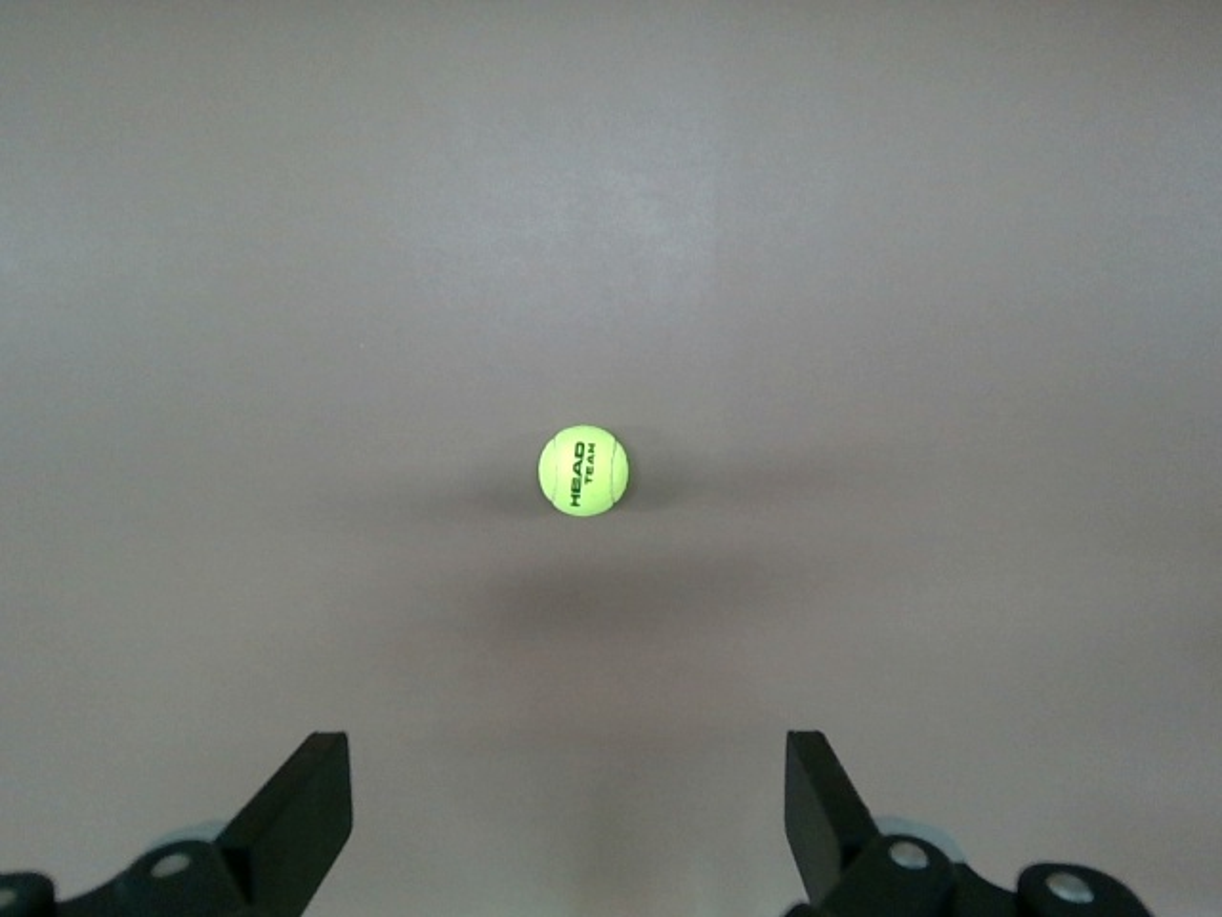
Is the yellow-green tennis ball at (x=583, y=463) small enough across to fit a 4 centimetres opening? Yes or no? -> no
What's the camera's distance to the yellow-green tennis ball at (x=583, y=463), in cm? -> 52.0
